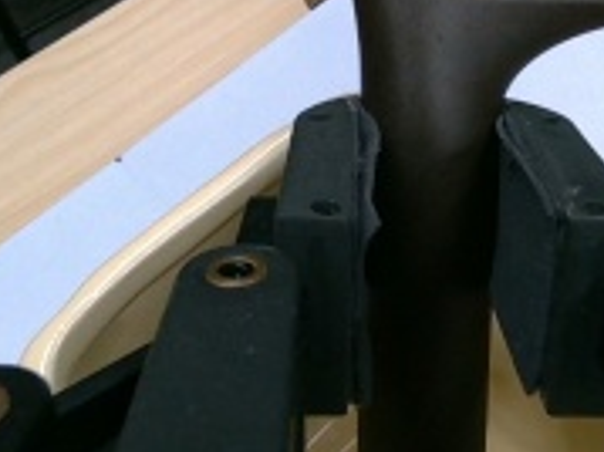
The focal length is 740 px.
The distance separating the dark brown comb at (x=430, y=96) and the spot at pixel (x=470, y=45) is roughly 0.9 cm.
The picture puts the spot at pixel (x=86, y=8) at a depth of 132.3 cm.
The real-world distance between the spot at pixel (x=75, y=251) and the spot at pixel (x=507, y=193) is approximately 18.2 cm.
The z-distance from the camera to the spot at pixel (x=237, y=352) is 6.5 cm.
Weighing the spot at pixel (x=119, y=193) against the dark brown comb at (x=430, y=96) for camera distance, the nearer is the dark brown comb at (x=430, y=96).
